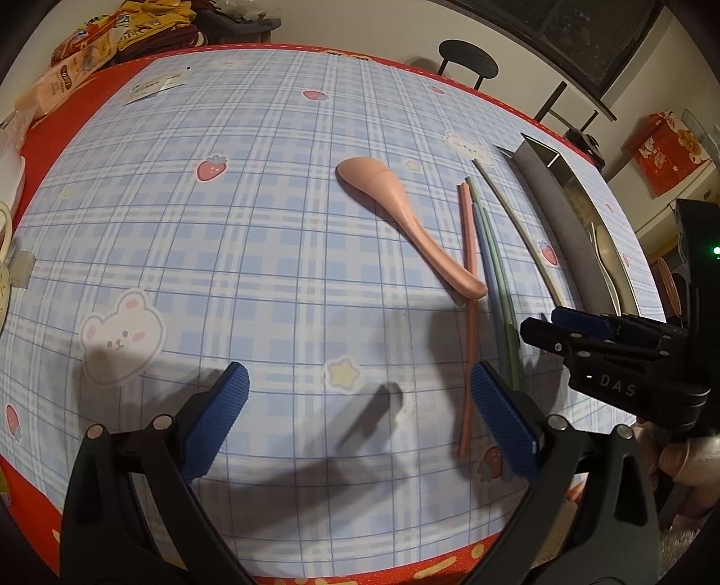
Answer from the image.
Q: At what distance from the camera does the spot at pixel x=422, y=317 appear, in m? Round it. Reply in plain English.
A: The distance from the camera to the spot at pixel x=422, y=317 is 0.17 m.
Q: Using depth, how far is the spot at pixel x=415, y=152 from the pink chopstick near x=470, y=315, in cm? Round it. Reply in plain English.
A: Between the spot at pixel x=415, y=152 and the pink chopstick near x=470, y=315, the distance is 17 cm.
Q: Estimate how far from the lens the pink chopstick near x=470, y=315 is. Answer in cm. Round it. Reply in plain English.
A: From the viewpoint of this photo, the pink chopstick near x=470, y=315 is 18 cm away.
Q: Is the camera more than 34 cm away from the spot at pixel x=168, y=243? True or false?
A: false
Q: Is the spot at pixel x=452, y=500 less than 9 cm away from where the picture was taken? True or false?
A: false
